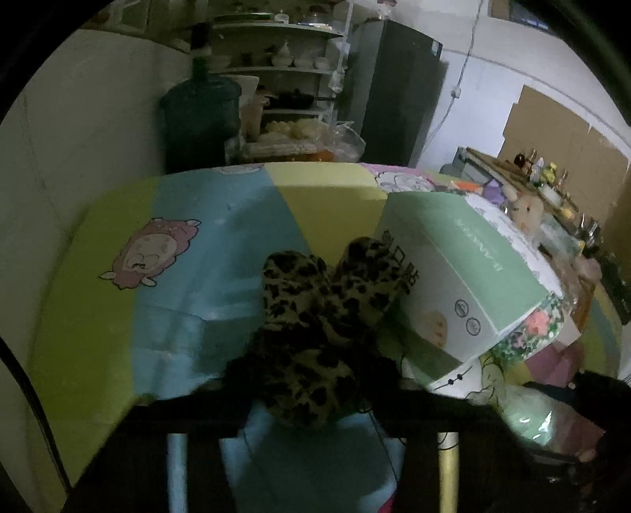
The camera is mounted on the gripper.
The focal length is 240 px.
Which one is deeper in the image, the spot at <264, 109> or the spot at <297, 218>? The spot at <264, 109>
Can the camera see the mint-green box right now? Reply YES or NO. YES
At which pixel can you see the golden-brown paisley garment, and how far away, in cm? No golden-brown paisley garment in view
